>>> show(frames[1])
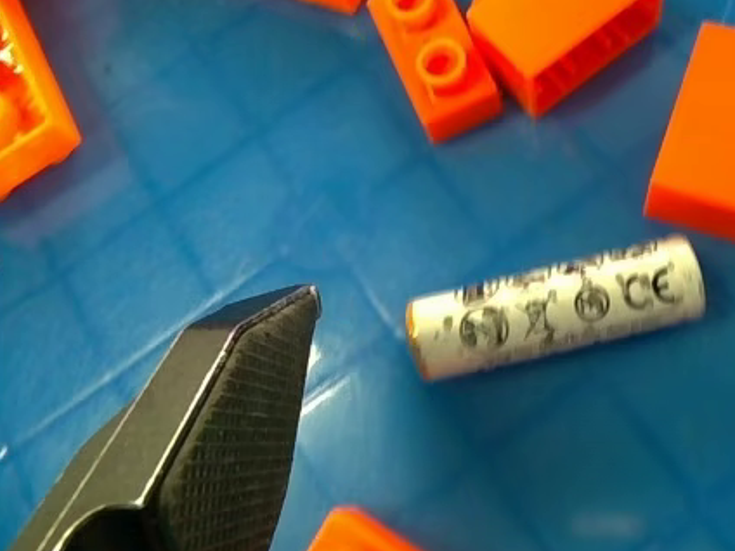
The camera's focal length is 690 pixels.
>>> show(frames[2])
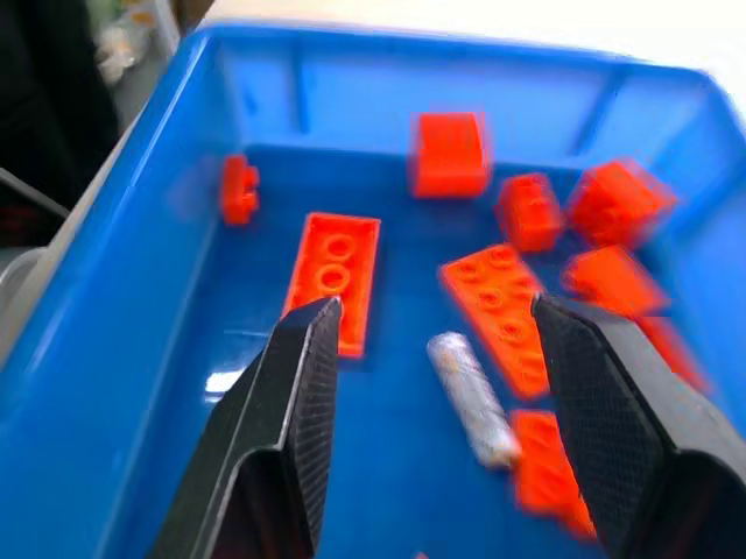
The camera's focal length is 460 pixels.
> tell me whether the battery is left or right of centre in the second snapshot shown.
right
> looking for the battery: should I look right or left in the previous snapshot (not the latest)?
right
